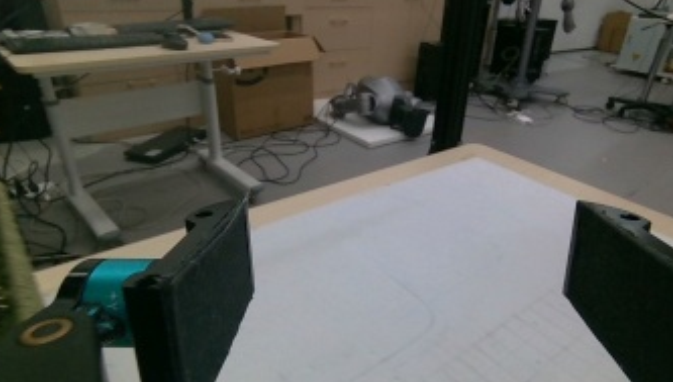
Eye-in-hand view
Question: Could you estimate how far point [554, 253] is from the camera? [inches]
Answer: The distance from the camera to point [554, 253] is 18.3in.

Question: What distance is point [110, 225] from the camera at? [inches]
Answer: The distance from the camera to point [110, 225] is 62.8in.

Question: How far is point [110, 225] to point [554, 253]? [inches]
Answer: The vector from point [110, 225] to point [554, 253] has a length of 60.4in.

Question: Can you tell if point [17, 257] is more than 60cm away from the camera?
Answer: No.

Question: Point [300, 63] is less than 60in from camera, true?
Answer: No.

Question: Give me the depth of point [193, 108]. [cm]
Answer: Point [193, 108] sits 198.0cm from the camera.

